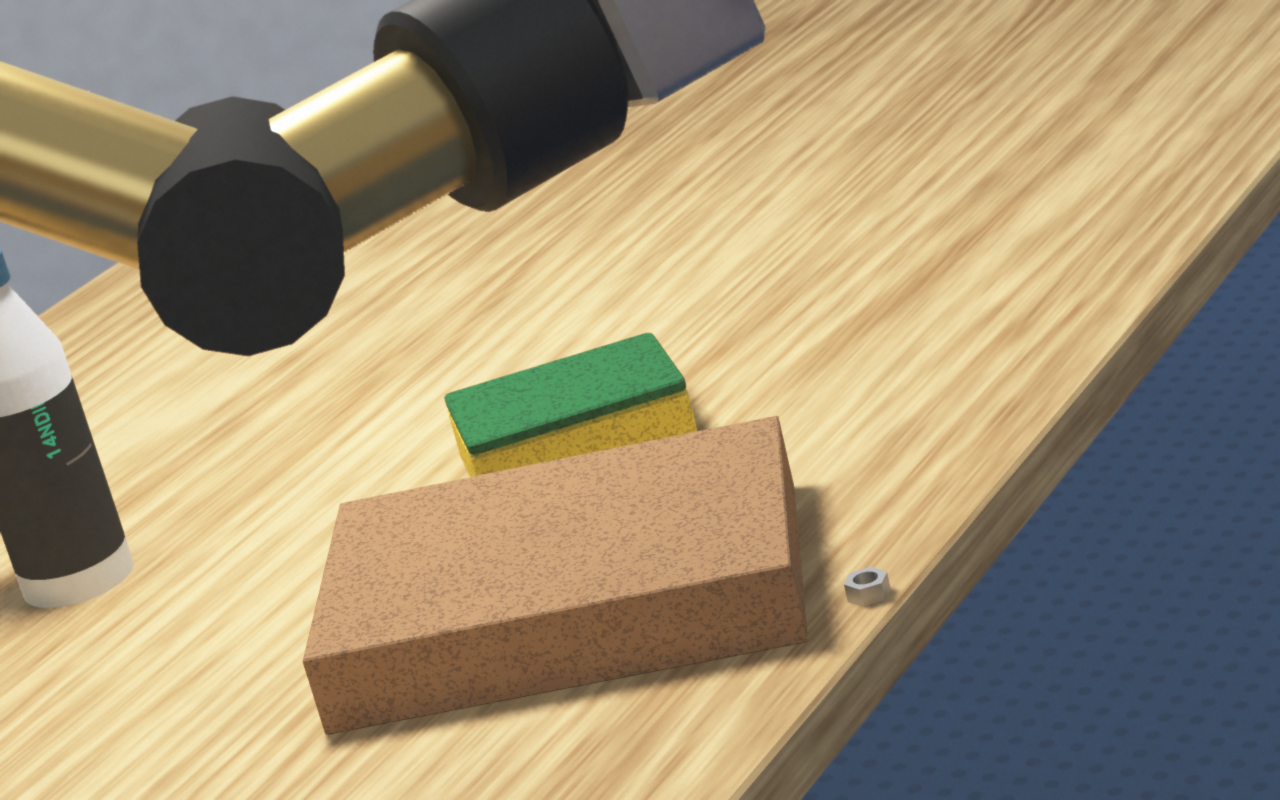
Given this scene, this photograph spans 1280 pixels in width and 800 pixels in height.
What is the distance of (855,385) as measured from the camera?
1367mm

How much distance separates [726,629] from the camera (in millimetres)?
1152

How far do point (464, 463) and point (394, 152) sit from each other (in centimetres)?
53.3

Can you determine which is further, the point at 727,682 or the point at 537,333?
the point at 537,333

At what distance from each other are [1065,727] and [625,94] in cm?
201.3

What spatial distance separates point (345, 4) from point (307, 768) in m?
2.434

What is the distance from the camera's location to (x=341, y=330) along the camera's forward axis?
158.5 cm

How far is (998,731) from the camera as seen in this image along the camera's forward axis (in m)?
2.827

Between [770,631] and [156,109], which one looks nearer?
[770,631]

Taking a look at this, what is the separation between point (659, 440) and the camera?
127.3 cm

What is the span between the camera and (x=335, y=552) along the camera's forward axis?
1.243 meters

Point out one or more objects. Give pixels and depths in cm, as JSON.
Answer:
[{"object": "nut", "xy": [867, 586], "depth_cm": 116.7}]

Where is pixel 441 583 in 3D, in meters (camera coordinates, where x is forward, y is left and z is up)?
(1.193, 0.082, -0.076)

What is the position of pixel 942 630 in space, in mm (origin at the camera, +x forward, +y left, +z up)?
(3031, -317, -241)

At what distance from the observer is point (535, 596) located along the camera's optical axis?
116.4cm

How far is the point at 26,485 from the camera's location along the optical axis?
51.83 inches

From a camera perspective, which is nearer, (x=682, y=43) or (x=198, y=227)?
(x=198, y=227)

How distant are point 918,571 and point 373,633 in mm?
224
